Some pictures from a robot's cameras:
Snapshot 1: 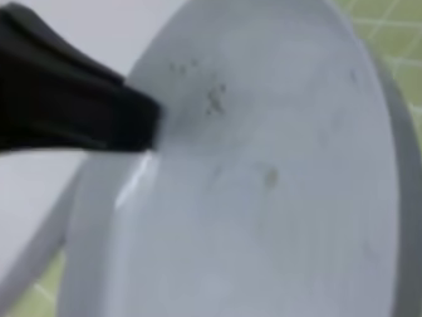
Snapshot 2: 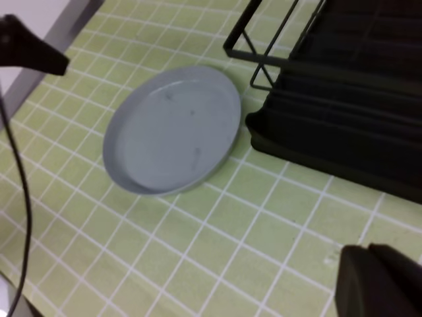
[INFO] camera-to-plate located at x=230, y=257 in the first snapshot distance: 23.7 centimetres
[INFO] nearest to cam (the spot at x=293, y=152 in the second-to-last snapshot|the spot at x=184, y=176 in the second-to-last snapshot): the spot at x=293, y=152 in the second-to-last snapshot
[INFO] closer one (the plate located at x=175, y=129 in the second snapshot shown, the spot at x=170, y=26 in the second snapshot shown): the plate located at x=175, y=129 in the second snapshot shown
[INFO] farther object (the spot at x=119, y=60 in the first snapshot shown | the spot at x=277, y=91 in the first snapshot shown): the spot at x=119, y=60 in the first snapshot shown
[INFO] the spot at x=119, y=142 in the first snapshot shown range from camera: 28.5 centimetres
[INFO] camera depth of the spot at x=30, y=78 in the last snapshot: 66.7 centimetres
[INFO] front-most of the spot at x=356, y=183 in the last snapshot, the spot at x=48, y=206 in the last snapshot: the spot at x=356, y=183 in the last snapshot
